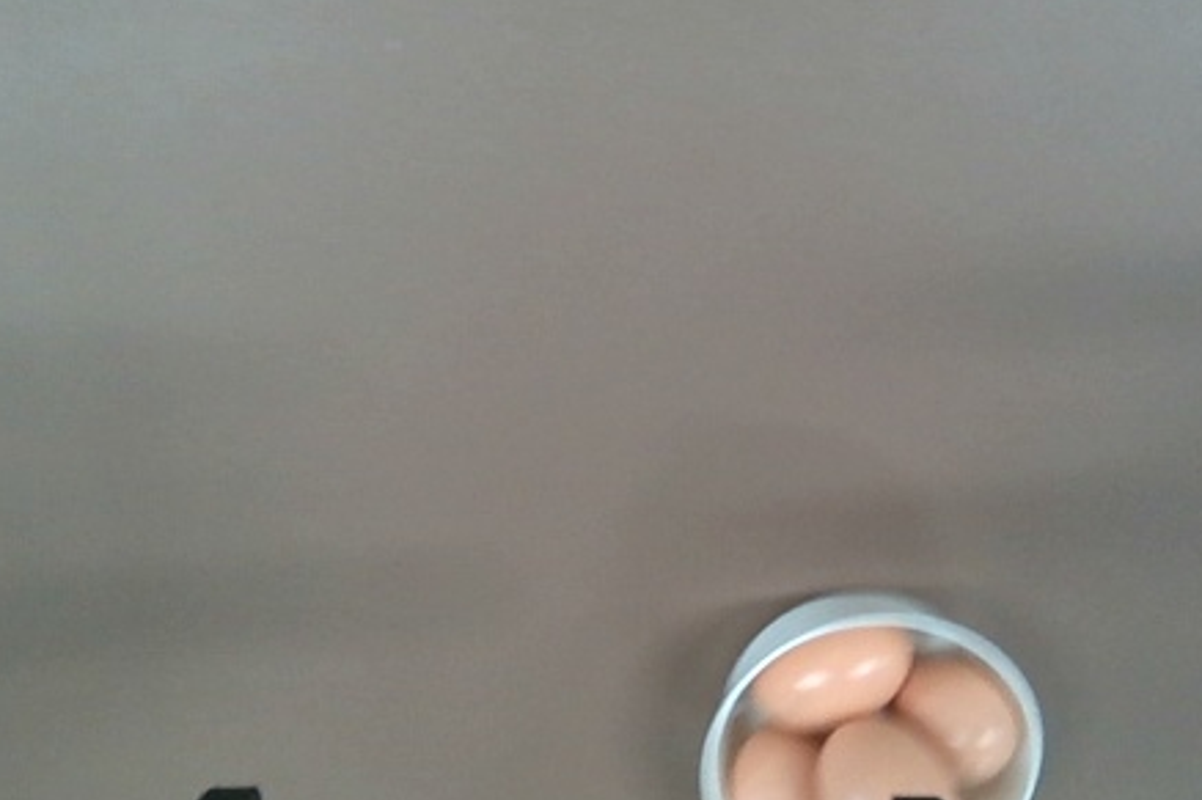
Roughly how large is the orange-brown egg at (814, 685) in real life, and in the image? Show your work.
Actual size ≈ 5.9 cm
Edges: (760, 706), (912, 649)
Size in the image = √((912 - 760)² + (706 - 649)²) = 162 px
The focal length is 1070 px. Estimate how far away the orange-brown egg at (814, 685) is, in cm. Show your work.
Distance from the camera = focal length · actual size / size in the image = 1070 · 5.9 / 162 = 39.0 cm
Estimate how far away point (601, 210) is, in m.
0.360
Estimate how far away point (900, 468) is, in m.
0.388
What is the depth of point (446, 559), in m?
0.396
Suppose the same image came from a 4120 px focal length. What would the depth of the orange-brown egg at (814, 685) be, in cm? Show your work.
Distance from the camera = focal length · actual size / size in the image = 4120 · 5.9 / 162 = 150.0 cm
